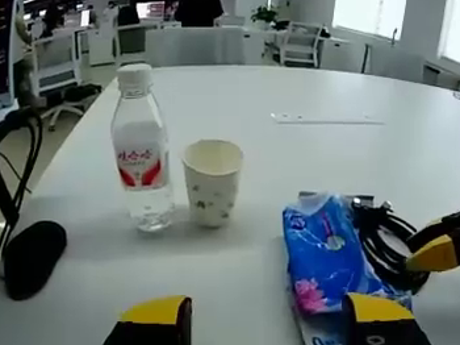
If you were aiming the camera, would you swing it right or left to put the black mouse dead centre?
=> Left
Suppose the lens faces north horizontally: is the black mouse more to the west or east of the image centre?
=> West
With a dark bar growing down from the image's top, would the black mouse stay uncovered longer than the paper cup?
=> Yes
